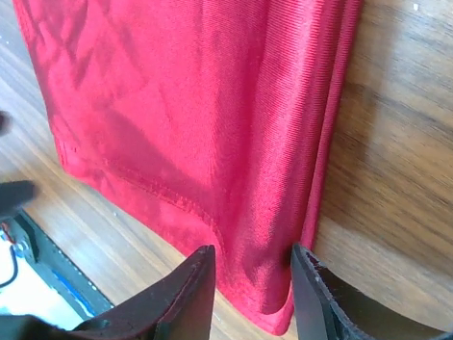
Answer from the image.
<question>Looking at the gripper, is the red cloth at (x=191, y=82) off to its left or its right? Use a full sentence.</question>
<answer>The red cloth is positioned to the gripper's left.</answer>
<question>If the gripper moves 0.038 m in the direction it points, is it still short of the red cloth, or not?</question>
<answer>yes</answer>
